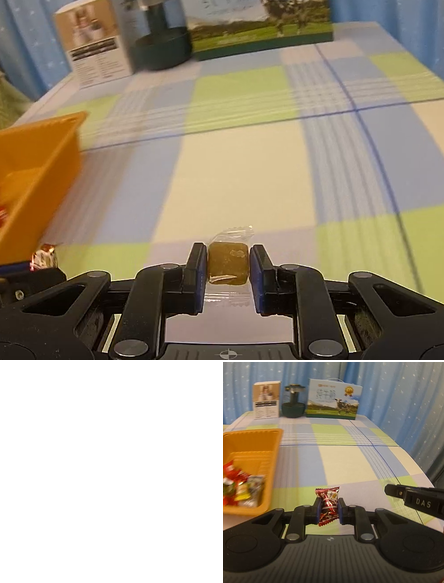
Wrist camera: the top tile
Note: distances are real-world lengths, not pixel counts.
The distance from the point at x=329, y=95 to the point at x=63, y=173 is 36 cm.
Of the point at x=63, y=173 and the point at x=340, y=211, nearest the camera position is the point at x=340, y=211.
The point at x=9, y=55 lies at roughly 124 cm from the camera.
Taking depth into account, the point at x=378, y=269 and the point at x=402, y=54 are 44 cm apart.
